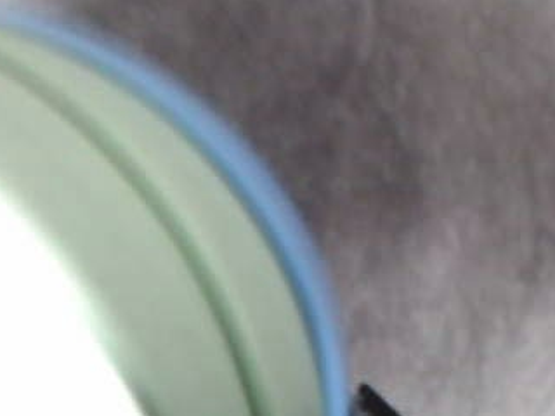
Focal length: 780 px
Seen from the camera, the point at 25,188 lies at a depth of 8.6 cm.
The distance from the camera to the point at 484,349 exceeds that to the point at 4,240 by 2.3 cm.
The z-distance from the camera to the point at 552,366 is 15.6 cm.
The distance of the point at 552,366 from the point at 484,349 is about 1.4 cm.
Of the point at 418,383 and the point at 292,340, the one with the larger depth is the point at 418,383.
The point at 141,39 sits 18.4 cm from the camera.
